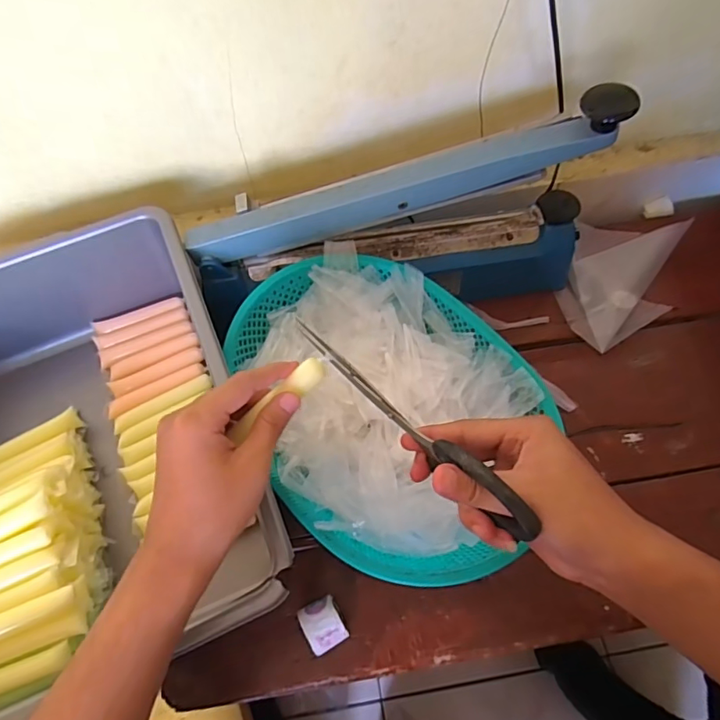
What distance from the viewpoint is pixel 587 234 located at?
62.4cm

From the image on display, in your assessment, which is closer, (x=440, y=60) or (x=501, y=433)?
(x=501, y=433)

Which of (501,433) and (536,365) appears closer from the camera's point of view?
(501,433)

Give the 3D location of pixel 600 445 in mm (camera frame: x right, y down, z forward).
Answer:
(234, 83, 501)

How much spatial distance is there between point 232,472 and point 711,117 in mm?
697

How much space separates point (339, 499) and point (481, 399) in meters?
0.152

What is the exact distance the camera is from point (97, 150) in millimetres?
536

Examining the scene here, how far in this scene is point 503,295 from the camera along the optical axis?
0.579 meters

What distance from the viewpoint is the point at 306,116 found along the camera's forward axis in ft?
1.757

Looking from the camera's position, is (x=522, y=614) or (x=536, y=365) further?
(x=536, y=365)

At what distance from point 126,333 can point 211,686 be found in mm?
367

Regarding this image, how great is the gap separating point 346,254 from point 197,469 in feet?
0.901

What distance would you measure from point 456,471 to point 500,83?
446 mm

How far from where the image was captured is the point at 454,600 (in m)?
0.450

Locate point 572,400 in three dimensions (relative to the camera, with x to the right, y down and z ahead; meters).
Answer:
(0.214, 0.041, 0.520)

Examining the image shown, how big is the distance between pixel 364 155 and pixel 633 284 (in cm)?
33.4

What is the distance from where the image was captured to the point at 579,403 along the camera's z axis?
532mm

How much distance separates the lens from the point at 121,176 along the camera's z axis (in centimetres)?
55.7

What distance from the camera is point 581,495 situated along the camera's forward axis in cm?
27.3

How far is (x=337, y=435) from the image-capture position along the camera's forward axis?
446mm

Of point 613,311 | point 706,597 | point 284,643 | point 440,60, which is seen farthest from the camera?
point 613,311

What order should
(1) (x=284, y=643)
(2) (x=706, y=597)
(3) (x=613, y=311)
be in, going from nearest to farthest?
(2) (x=706, y=597) < (1) (x=284, y=643) < (3) (x=613, y=311)

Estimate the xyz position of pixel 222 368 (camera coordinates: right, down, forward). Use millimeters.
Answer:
(-113, 7, 423)
